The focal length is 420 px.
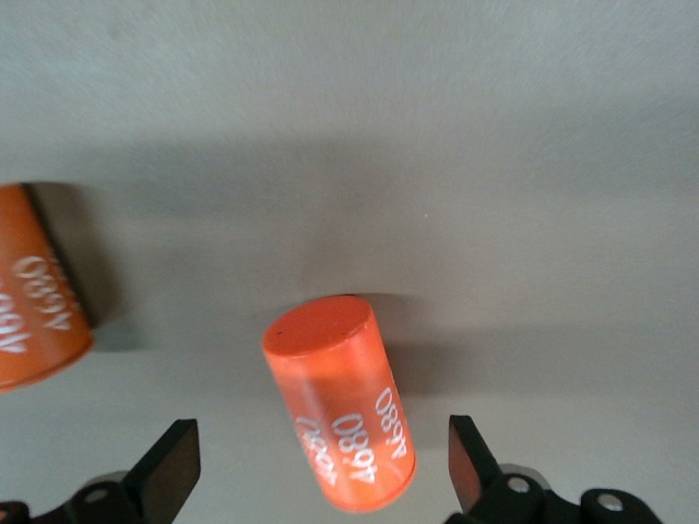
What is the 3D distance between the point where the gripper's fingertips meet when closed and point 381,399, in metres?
0.024

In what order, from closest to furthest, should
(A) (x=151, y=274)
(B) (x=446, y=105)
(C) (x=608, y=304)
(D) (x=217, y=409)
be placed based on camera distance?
(B) (x=446, y=105) < (C) (x=608, y=304) < (A) (x=151, y=274) < (D) (x=217, y=409)

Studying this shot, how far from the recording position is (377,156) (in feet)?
0.527

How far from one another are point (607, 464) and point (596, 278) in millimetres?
101

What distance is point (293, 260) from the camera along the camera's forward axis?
0.182 metres

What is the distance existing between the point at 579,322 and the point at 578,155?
70mm

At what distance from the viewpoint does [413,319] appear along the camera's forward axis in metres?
0.187

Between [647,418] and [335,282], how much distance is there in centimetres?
15.5

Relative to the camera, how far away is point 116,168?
175mm

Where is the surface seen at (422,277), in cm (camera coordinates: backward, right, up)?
(-17.8, 2.9, -0.5)

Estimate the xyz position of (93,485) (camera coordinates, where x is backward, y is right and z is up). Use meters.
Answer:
(-0.105, -0.065, -0.055)

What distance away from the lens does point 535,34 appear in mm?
139

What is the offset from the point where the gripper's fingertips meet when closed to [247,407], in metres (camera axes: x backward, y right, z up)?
(-0.054, -0.044, -0.011)

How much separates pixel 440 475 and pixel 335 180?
16.2 centimetres

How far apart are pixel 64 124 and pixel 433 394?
0.649 feet

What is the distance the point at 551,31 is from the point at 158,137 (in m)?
0.148

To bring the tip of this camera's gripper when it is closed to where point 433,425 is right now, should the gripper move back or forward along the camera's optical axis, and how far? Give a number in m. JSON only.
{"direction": "forward", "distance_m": 0.044}

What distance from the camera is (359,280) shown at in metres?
0.183

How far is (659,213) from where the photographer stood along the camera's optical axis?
6.16 inches

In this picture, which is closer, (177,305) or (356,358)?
(356,358)

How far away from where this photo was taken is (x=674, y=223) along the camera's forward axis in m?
0.157

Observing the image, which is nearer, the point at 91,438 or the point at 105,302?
the point at 105,302

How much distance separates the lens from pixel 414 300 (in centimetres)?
18.3

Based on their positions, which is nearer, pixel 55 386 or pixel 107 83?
pixel 107 83

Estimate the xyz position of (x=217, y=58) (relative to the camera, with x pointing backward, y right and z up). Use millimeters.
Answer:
(-154, -49, 76)

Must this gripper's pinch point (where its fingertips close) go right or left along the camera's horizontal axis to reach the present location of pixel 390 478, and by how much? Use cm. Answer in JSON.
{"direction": "right", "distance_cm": 2.6}

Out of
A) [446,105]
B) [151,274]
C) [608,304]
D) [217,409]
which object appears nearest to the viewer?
[446,105]
